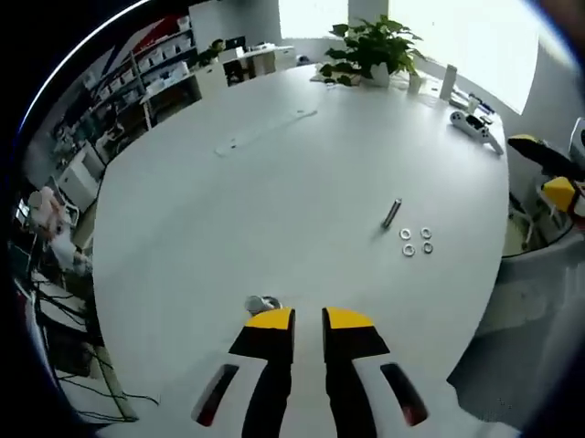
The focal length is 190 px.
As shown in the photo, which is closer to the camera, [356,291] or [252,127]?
[356,291]

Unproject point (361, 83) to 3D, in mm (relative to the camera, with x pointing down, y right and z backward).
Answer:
(-621, 245, -668)

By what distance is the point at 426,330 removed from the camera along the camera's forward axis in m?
0.186

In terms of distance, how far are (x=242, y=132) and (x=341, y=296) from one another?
43.7 cm

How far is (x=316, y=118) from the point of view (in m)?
0.457

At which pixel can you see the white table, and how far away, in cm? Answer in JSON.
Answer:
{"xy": [275, 210], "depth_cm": 29.6}

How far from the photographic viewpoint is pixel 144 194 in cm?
34.5

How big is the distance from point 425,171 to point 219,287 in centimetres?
43.0

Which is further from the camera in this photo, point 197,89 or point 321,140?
point 197,89

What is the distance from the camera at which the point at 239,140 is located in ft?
1.370

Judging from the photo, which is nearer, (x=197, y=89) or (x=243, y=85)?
(x=243, y=85)

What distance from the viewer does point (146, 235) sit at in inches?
11.04

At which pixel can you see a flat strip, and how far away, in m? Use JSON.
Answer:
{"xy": [265, 130], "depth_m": 0.432}

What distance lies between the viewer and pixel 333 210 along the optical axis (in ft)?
0.958

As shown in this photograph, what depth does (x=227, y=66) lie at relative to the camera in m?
2.508

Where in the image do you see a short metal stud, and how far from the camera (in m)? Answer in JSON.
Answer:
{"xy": [262, 302], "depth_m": 0.159}

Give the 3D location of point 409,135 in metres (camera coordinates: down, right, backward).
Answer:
(-0.230, 0.271, -0.416)

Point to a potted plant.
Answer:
[375, 50]

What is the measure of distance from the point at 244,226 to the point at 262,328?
217mm

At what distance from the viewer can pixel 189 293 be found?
0.226 m

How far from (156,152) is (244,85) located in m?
0.545
